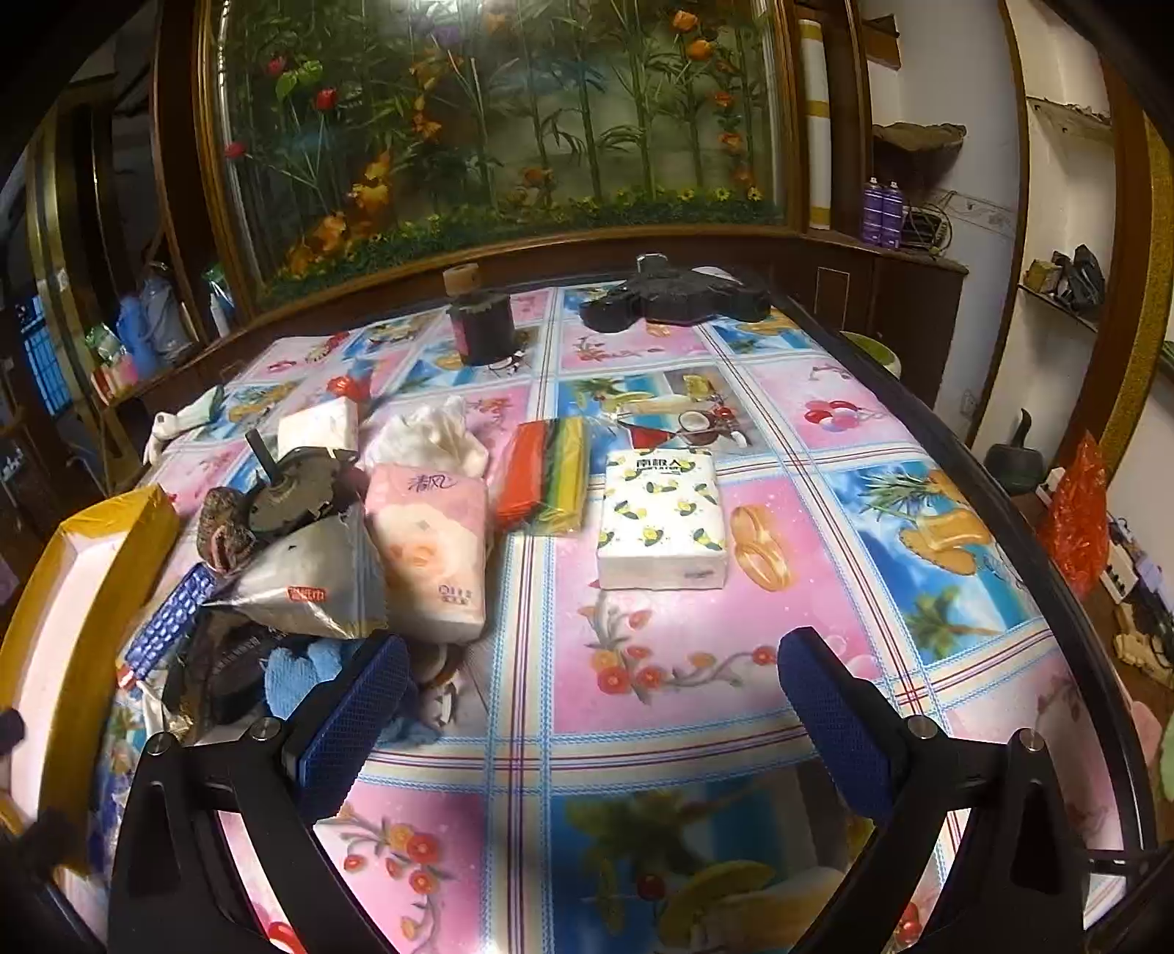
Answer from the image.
Could you estimate how far the tan cap is from the camera? (in cm) Tell me briefly.
34.2 cm or so.
Jaw opening for the white tissue pack near (662, 528)? (in cm) Tell me briefly.
Probably around 5.0 cm.
Which is the far one, the pink tissue pack near (425, 518) or the blue cloth near (291, 677)? Answer in a sentence.
The farther one is the pink tissue pack.
Which of the white tissue pack near (662, 528) and the white cloth near (430, 439) is the camera farther from? Answer in a sentence.
I think the white cloth.
